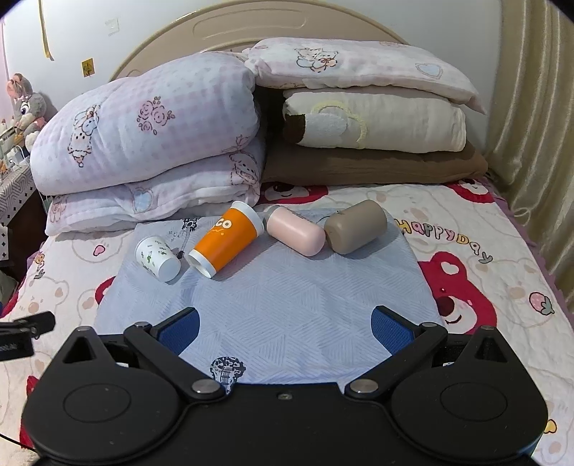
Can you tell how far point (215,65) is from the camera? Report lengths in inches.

Point (215,65) sits 17in from the camera.

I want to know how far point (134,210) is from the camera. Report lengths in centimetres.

The distance between the lens and point (134,210) is 56cm.

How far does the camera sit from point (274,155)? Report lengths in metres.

Point (274,155) appears at a camera distance of 0.65m.

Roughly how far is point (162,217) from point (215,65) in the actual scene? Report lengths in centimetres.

Going straight from point (162,217) to point (215,65) covers 36cm.

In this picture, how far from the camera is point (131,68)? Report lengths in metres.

Point (131,68) appears at a camera distance of 0.74m.

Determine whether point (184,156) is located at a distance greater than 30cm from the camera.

yep

